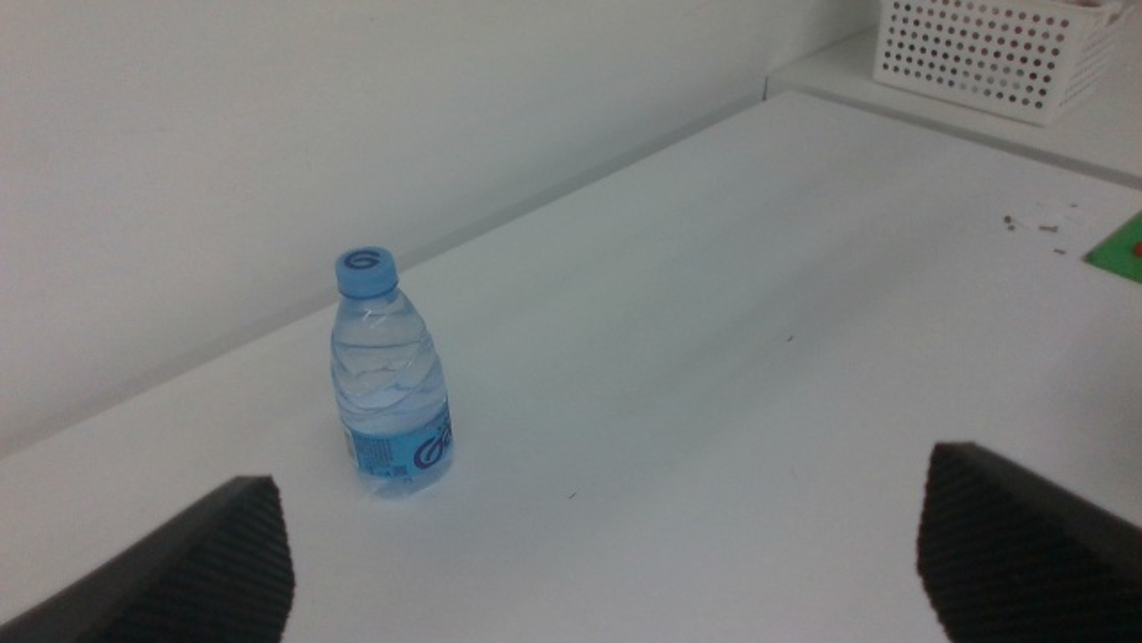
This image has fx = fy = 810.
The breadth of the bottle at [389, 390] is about 2.5 in.
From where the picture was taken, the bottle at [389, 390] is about 18.3 in away.
